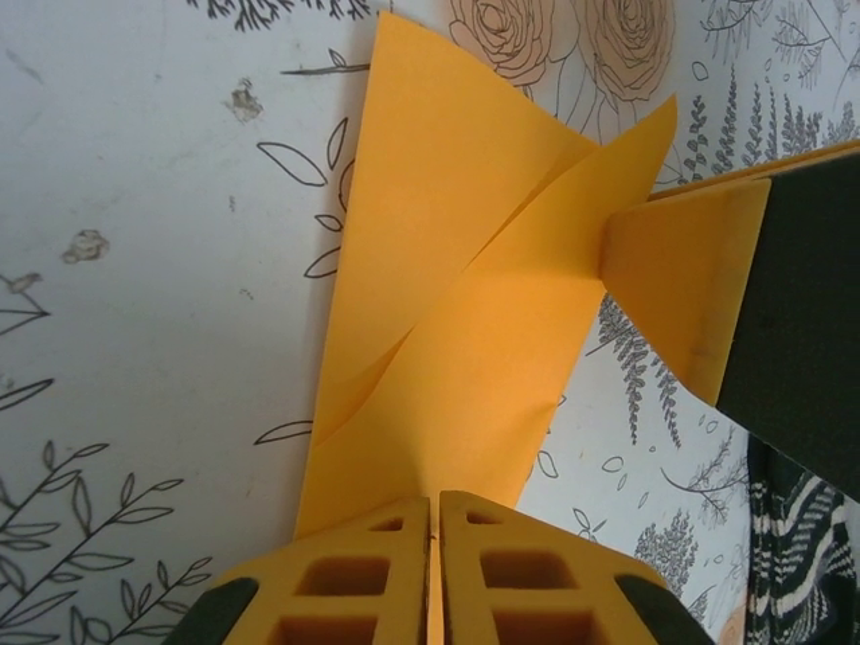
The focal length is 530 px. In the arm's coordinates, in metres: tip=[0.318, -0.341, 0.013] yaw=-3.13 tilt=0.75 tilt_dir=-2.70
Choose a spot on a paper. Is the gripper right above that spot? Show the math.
Paper: at (457, 309)
Where the gripper would land: (422, 511)
Error right in the image ~ 0.005 m
Error up in the image ~ 0.037 m
Image right, in the arm's axes = (cos(yaw), sin(yaw)) = (cos(-3.13), sin(-3.13)) = (-1.000, -0.012)
Image up, in the arm's axes = (-sin(yaw), cos(yaw)) = (0.012, -1.000)
Move = error right * image right + error up * image up = 0.005 * (-1.000, -0.012) + 0.037 * (0.012, -1.000) = (-0.005, -0.037) m
Goal = tip + move = (0.318, -0.341) + (-0.005, -0.037) = (0.313, -0.378) m
Length of the move = sqrt((-0.005)**2 + (-0.037)**2) = 0.037 m
Lined up (within 0.02 m)? 0.037 >= 0.02, so no
